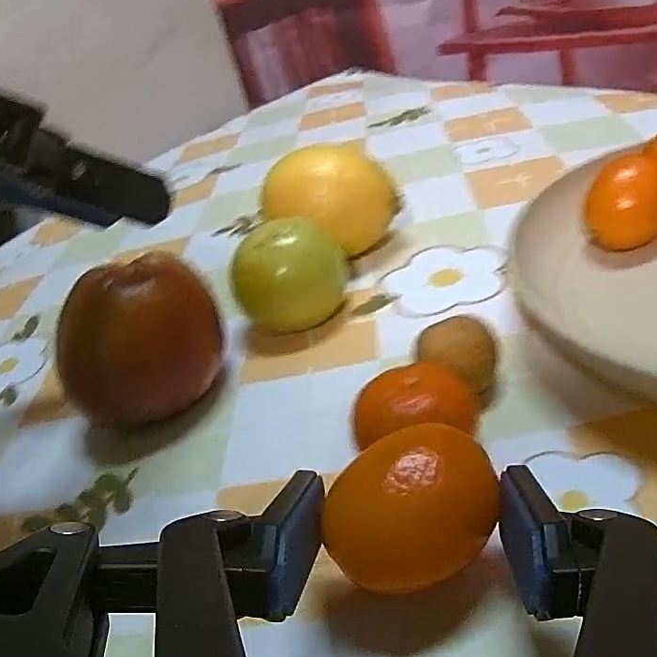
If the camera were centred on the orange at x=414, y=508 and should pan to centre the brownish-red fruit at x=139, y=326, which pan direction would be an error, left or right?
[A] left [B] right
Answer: B
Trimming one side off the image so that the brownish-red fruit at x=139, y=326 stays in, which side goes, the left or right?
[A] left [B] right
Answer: B
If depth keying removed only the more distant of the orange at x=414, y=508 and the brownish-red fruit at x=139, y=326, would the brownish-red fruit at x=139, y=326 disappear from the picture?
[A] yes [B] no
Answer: A
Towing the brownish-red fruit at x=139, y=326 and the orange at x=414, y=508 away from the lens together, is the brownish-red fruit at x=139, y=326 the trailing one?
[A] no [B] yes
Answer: A
